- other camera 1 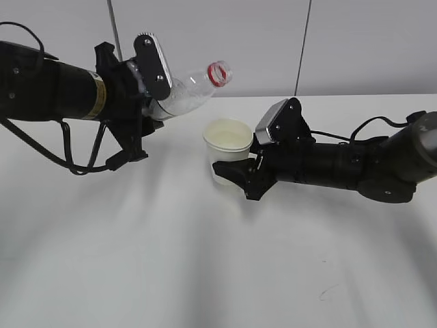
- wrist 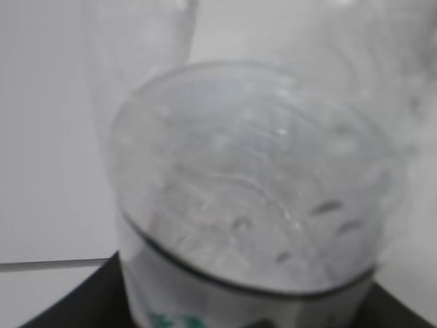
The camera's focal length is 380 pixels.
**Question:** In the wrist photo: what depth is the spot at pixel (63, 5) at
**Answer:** Around 0.313 m.

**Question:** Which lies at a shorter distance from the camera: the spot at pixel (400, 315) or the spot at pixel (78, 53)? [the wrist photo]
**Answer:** It looks like the spot at pixel (400, 315) is nearer.

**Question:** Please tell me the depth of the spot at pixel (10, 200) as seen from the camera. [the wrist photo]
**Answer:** Approximately 0.311 m.

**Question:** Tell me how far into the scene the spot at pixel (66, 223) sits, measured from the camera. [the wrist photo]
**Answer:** Close to 0.344 m.

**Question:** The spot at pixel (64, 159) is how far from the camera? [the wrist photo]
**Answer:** The depth is 0.334 m.

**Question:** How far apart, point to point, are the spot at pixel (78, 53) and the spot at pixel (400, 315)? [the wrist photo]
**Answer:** roughly 0.319 m

